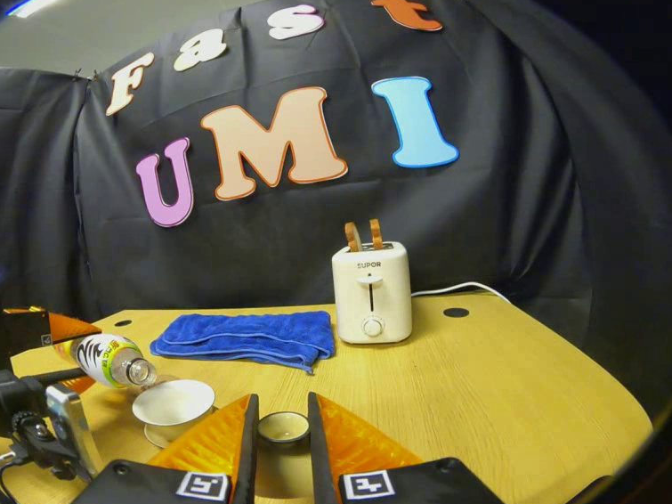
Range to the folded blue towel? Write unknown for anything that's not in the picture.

About 46.1 cm.

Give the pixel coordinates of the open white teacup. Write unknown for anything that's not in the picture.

(x=173, y=402)

